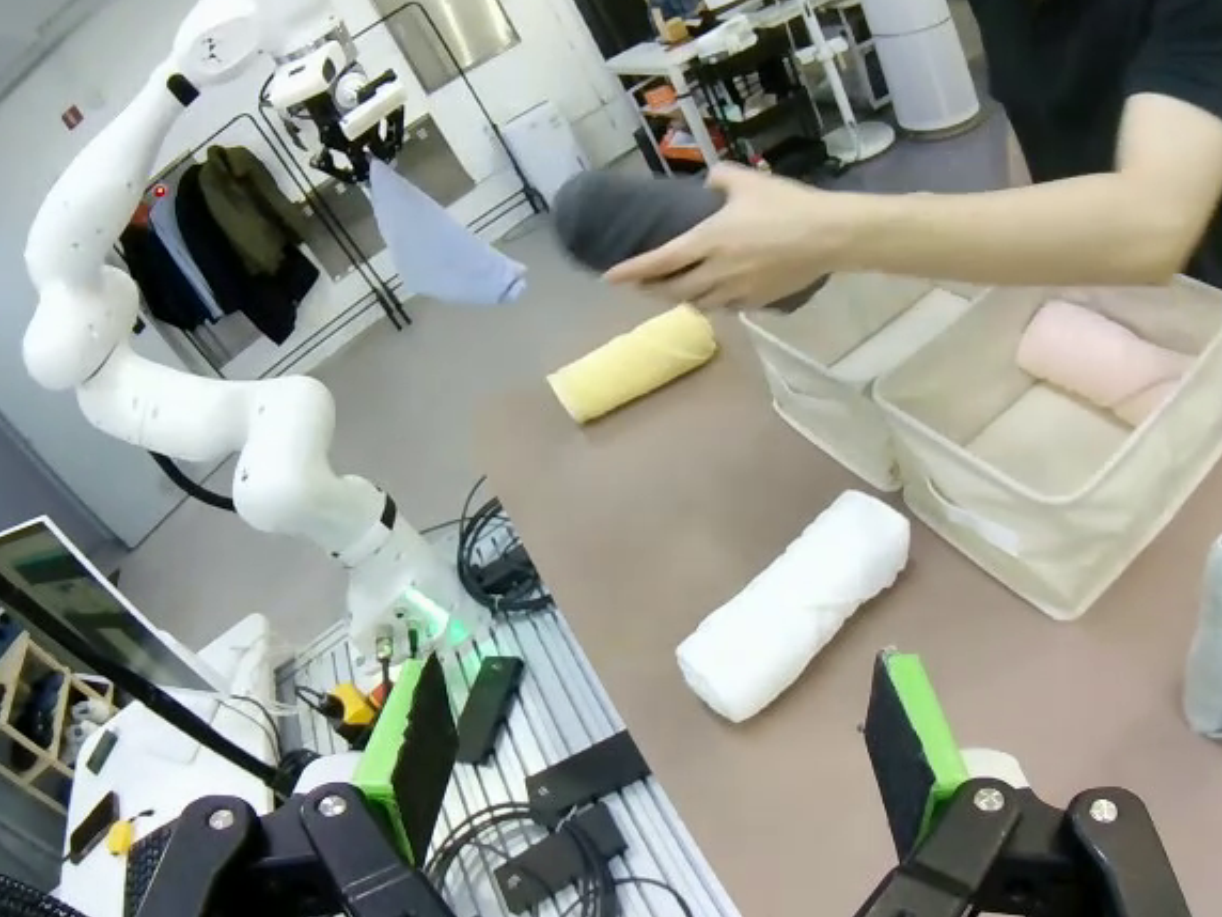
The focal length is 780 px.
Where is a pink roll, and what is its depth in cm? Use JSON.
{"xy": [1073, 347], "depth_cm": 65.7}
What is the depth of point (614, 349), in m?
0.97
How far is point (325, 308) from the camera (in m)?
3.96
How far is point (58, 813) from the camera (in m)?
1.89
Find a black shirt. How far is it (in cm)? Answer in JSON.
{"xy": [1139, 11], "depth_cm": 47.4}
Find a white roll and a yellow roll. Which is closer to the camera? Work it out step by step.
White roll: pixel (755, 646), depth ≈ 59.4 cm
Yellow roll: pixel (674, 343), depth ≈ 96.8 cm
Depths: 59.4 < 96.8
Answer: white roll
